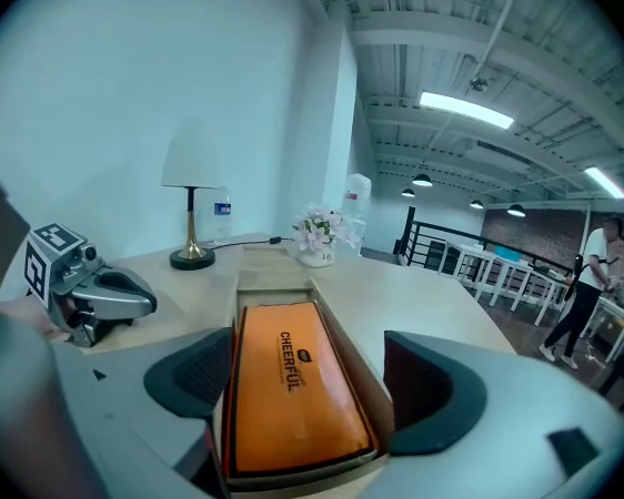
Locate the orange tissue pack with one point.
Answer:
(288, 413)

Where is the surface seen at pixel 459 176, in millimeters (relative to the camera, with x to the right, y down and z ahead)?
(4280, -2117, 3766)

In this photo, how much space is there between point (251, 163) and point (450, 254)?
3781 millimetres

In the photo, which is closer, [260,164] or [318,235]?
[318,235]

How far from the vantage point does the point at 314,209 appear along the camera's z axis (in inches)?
19.75

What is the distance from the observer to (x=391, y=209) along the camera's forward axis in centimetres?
474.9

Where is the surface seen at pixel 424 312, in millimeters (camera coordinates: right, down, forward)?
(268, 148, 343)

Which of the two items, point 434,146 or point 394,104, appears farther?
point 434,146

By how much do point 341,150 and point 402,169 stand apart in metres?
4.460

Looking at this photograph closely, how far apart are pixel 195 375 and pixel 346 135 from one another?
5.239ft

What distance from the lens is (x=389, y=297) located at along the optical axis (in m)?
0.399

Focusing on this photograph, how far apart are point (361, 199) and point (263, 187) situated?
3.560 feet

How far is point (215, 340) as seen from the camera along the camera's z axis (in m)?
0.064

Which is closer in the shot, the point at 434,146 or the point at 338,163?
the point at 338,163

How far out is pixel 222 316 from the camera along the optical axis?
25.6cm

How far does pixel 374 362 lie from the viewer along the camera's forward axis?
0.680 feet

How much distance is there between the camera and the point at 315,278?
1.491ft

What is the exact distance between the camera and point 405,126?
2.788 metres
